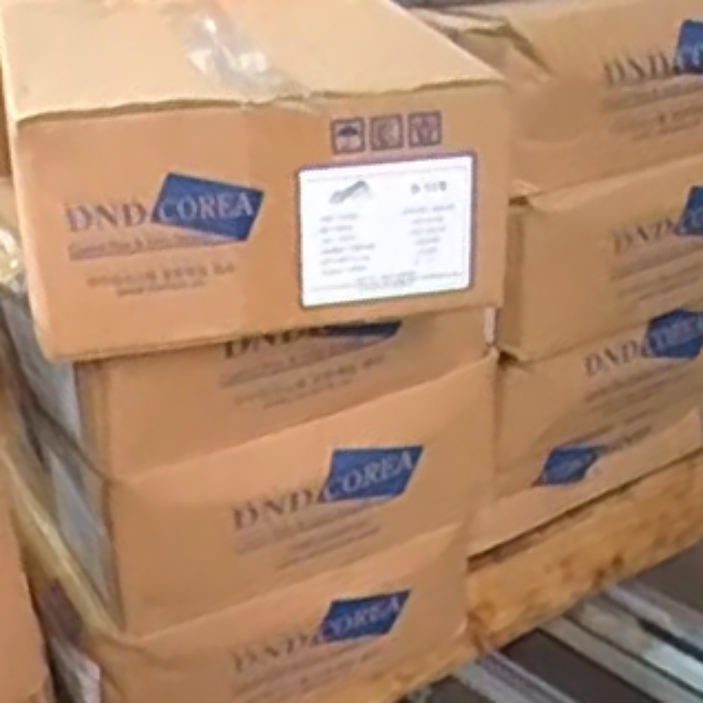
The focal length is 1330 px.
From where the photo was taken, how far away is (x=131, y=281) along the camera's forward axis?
2.393 ft

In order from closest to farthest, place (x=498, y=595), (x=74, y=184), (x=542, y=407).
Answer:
(x=74, y=184), (x=542, y=407), (x=498, y=595)

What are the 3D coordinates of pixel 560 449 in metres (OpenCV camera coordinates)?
(0.180, 0.084, 1.175)

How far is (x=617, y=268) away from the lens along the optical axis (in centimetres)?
102.6

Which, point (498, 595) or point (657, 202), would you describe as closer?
point (657, 202)

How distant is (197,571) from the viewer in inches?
35.64

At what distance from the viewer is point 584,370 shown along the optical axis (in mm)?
1083

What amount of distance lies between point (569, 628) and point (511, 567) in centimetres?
9.2

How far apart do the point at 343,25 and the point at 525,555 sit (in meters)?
0.548

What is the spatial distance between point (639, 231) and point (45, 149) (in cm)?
50.0

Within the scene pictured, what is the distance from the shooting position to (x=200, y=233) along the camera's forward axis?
72.9 cm

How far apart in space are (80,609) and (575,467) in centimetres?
48.8

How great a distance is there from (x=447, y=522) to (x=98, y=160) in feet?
1.525

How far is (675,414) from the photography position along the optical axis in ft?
4.179

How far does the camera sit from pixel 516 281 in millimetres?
989

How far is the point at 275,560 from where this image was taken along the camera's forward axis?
93.0 cm

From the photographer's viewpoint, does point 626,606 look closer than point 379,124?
No

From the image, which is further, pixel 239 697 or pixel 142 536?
pixel 239 697

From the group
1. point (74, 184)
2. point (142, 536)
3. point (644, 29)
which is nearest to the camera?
point (74, 184)

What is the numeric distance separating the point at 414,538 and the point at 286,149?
0.395 m

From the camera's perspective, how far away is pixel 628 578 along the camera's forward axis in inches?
51.20

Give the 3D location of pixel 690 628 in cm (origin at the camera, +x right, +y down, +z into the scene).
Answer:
(31.2, 25.5, 127.0)

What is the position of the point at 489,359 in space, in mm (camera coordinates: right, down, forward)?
(103, 5, 1011)
